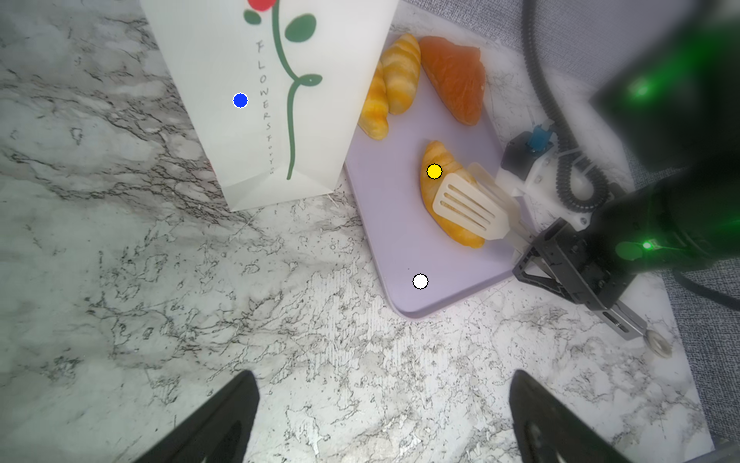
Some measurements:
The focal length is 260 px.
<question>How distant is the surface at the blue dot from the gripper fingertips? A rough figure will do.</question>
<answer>About 160 mm from the surface at the blue dot.</answer>
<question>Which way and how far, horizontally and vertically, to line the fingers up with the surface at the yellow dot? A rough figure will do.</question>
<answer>72 mm to the right and 9 mm up to line up with the surface at the yellow dot.</answer>
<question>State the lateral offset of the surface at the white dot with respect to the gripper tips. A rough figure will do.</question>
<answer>About 51 mm to the right.</answer>
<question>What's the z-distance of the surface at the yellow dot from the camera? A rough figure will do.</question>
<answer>Maybe 328 mm.</answer>
